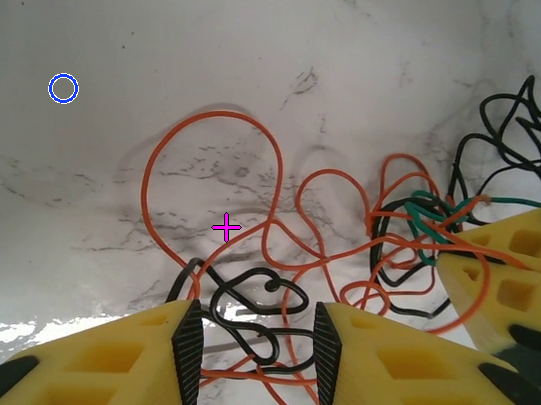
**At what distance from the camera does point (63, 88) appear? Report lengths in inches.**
4.2 in

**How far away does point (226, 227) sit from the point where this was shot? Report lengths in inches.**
5.7 in

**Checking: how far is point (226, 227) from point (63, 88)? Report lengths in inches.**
2.8 in

